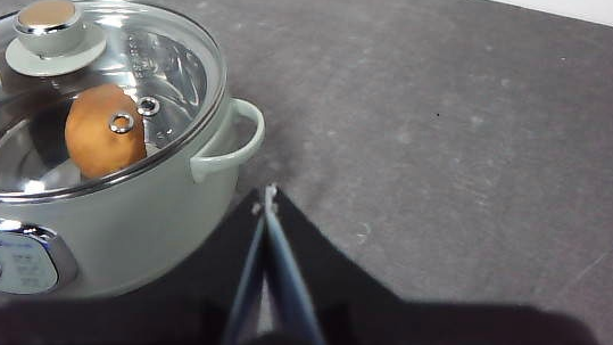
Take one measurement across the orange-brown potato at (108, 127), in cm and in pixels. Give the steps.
True span ≈ 6.0 cm
Edge pixels: (66, 141), (140, 117)
Apparent span = √((140 − 66)² + (141 − 117)²) = 78 px
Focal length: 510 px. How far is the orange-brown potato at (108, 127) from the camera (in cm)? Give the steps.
Distance = focal length × true span ÷ apparent span = 510 × 6.0 ÷ 78 = 39.2 cm
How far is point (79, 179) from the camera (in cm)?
44.1
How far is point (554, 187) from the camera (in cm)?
48.2
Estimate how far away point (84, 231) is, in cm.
32.9
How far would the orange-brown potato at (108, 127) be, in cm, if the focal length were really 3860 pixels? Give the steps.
Distance = focal length × true span ÷ apparent span = 3860 × 6.0 ÷ 78 = 296.9 cm
